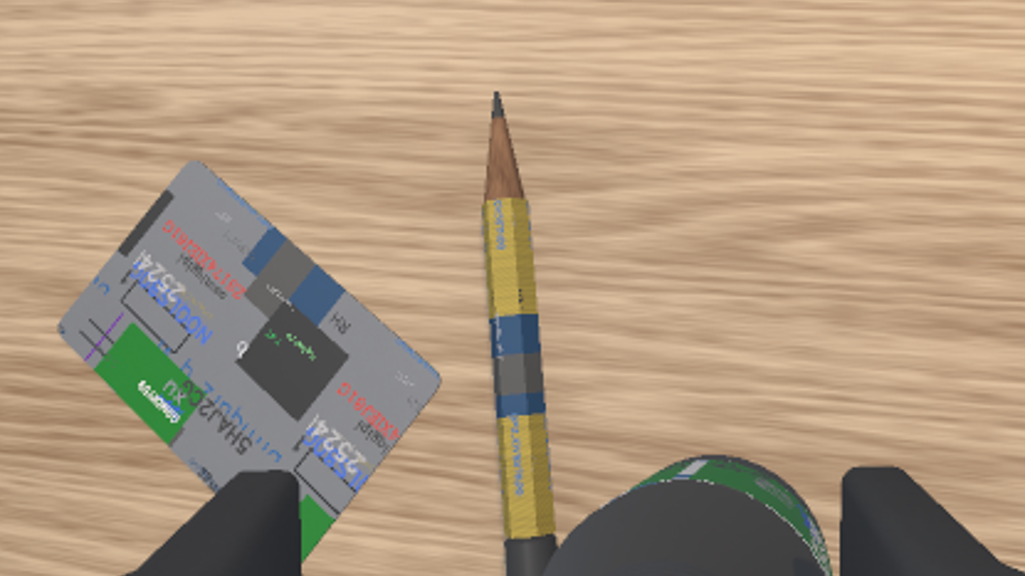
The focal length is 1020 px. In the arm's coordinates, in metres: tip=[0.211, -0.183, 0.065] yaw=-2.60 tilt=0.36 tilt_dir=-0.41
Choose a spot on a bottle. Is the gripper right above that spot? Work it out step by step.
Bottle: pixel (697, 532)
Where the gripper would land: (609, 515)
Offset right in the picture ≈ 0.013 m
Offset up in the picture ≈ -0.001 m
Picture right, in the arm's axes = (cos(yaw), sin(yaw)) = (cos(-2.60), sin(-2.60)) = (-0.857, -0.516)
Picture up, in the arm's axes = (-sin(yaw), cos(yaw)) = (0.516, -0.857)
Move = offset right × picture right + offset up × picture up = 0.013 × (-0.857, -0.516) + (-0.001) × (0.516, -0.857) = (-0.012, -0.006) m
Goal = tip + move = (0.211, -0.183) + (-0.012, -0.006) = (0.199, -0.189) m
Distance to move = √((-0.012)² + (-0.006)²) = 0.013 m
Lined up (within 0.02 m)? 0.013 < 0.02, so yes
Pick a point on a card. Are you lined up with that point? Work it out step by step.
Card: pixel (248, 349)
Where the gripper would land: (609, 515)
Offset right in the picture ≈ -0.097 m
Offset up in the picture ≈ 0.027 m
Picture right, in the arm's axes = (cos(yaw), sin(yaw)) = (cos(-2.60), sin(-2.60)) = (-0.857, -0.516)
Picture up, in the arm's axes = (-sin(yaw), cos(yaw)) = (0.516, -0.857)
Move = offset right × picture right + offset up × picture up = -0.097 × (-0.857, -0.516) + 0.027 × (0.516, -0.857) = (0.097, 0.027) m
Goal = tip + move = (0.211, -0.183) + (0.097, 0.027) = (0.308, -0.156) m
Distance to move = √(0.097² + 0.027²) = 0.101 m
Lined up (within 0.02 m)? 0.101 ≥ 0.02, so no
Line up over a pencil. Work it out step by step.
Pencil: pixel (517, 364)
Where the gripper would land: (609, 515)
Offset right in the picture ≈ -0.030 m
Offset up in the picture ≈ 0.023 m
Picture right, in the arm's axes = (cos(yaw), sin(yaw)) = (cos(-2.60), sin(-2.60)) = (-0.857, -0.516)
Picture up, in the arm's axes = (-sin(yaw), cos(yaw)) = (0.516, -0.857)
Move = offset right × picture right + offset up × picture up = -0.030 × (-0.857, -0.516) + 0.023 × (0.516, -0.857) = (0.038, -0.004) m
Goal = tip + move = (0.211, -0.183) + (0.038, -0.004) = (0.249, -0.187) m
Distance to move = √(0.038² + (-0.004)²) = 0.038 m
Already lined up (within 0.02 m)? 0.038 ≥ 0.02, so no
